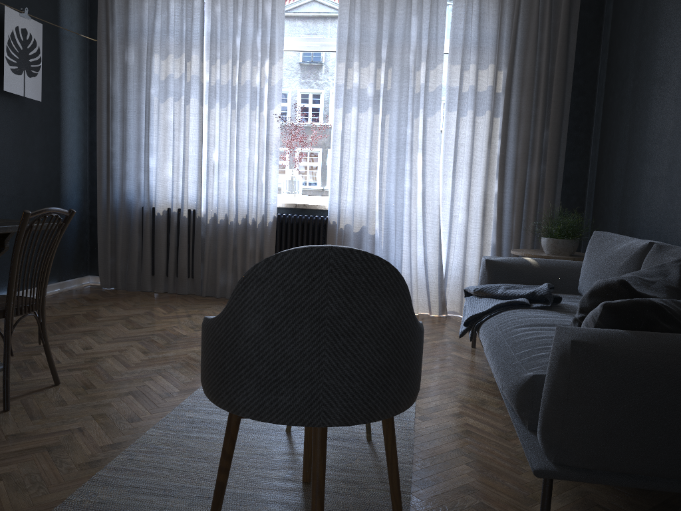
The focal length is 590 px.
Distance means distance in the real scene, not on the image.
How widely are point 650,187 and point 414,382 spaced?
251 centimetres

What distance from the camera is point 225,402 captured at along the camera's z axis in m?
1.53

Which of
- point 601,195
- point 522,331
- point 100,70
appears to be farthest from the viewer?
point 100,70

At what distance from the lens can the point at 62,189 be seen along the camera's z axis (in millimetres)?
4961

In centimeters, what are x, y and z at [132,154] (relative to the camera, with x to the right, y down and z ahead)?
(-179, -95, 507)

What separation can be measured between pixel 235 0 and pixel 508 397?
402 centimetres

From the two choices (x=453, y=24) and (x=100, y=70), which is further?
(x=100, y=70)

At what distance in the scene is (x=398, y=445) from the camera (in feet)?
7.28

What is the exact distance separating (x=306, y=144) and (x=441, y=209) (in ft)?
4.17

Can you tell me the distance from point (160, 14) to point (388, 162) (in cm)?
228

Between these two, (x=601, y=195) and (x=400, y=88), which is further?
(x=400, y=88)

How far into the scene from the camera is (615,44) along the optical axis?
4242 mm

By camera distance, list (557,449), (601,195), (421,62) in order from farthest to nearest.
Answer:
(421,62) > (601,195) > (557,449)

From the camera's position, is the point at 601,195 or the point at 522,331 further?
the point at 601,195

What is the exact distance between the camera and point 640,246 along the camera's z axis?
8.63ft

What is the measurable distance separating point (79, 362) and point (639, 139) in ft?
11.4

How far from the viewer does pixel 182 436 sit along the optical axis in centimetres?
221

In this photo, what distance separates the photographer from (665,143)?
3227mm

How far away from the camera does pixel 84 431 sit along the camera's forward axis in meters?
2.21

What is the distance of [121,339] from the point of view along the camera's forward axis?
3546mm

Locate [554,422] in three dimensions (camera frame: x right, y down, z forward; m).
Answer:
(0.59, 0.43, 1.61)

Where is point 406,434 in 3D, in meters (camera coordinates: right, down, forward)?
(0.26, 0.67, 2.33)

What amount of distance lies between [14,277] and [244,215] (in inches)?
106
